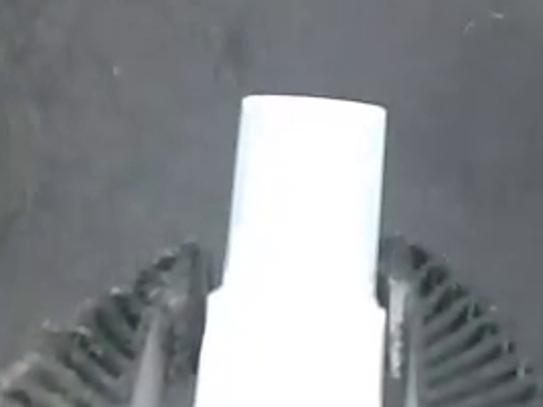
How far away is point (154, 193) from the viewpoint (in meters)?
0.190

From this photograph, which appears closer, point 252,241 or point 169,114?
point 252,241

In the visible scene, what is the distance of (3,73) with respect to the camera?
184mm

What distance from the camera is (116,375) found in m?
0.105

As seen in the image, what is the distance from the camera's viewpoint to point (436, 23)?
0.628ft

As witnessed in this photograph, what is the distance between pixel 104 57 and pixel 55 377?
9.5cm

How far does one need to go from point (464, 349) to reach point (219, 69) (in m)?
0.096

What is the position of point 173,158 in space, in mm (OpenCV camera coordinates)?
(-20, -9, 190)

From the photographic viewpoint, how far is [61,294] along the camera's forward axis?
191mm

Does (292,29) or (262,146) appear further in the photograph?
(292,29)

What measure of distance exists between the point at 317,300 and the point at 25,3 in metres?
0.098

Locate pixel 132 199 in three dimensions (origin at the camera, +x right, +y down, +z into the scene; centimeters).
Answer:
(-2.9, -0.1, 19.0)

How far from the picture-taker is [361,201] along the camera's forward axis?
0.125m

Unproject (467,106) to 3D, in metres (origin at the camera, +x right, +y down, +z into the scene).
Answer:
(0.042, -0.021, 0.195)

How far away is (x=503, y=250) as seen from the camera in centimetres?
20.0

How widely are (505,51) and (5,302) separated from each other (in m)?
0.117

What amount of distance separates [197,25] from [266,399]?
0.092 m

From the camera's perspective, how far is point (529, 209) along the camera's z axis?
0.199m

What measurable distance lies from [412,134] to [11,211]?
85mm

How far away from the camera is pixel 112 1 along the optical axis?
184 millimetres
